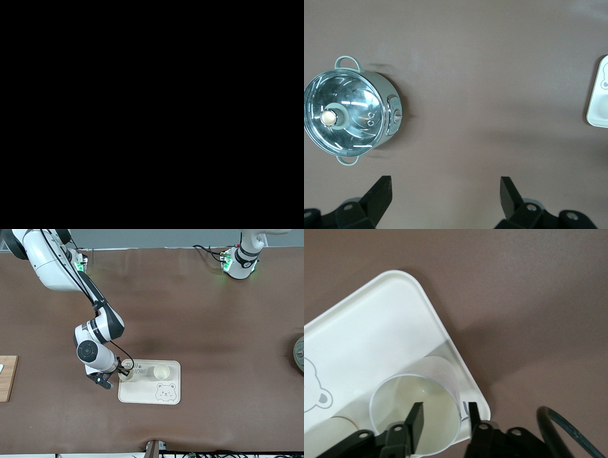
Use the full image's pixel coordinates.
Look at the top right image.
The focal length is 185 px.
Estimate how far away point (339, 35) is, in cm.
59.8
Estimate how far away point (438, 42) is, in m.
0.58
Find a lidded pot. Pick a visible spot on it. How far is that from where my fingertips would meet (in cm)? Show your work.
Where the fingertips would meet: pixel (445, 186), depth ≈ 16.4 cm
Lidded pot: pixel (348, 118), depth ≈ 47.7 cm
Ahead = object depth − fingertip depth = 47.7 − 16.4 = 31.3 cm
Right of the fingertips ≈ -27.3 cm
Down from the fingertips ≈ -5.8 cm
Total distance = √(ahead² + right² + down²) = √(31.3² + (-27.3)² + (-5.8)²) = 41.9 cm
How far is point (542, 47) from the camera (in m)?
0.56
